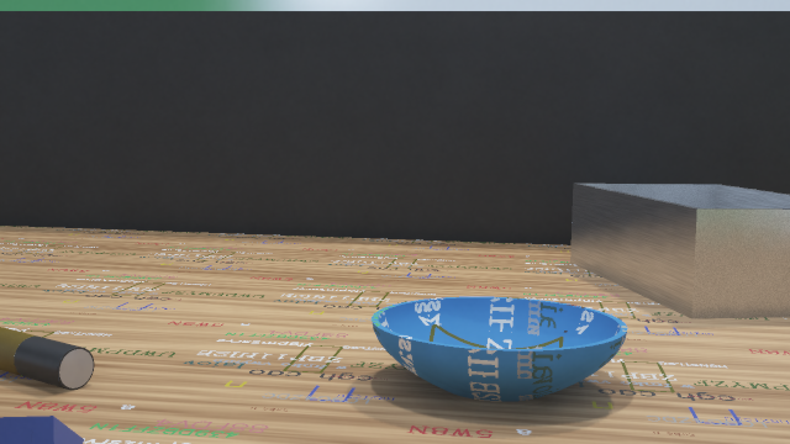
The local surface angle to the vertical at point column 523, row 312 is 26 deg.
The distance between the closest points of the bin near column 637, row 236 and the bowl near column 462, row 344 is 145 millimetres.
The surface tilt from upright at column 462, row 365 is 31 deg.
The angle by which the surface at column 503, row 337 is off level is 39 deg.
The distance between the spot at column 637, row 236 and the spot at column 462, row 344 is 242 millimetres.
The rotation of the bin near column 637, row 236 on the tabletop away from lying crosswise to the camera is 82 deg.
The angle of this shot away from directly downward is 84 deg.
